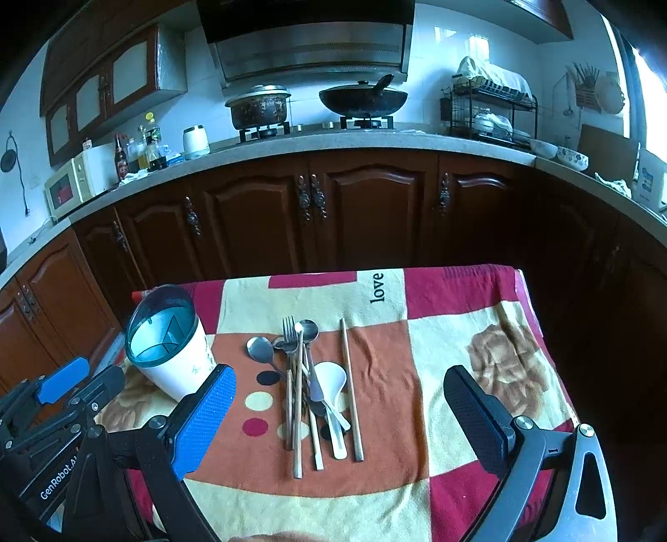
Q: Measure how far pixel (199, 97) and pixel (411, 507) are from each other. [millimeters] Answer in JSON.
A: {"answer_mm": 1649}
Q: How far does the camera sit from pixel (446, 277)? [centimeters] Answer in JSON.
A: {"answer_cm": 44.7}
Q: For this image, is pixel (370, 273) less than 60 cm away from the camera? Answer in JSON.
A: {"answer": true}
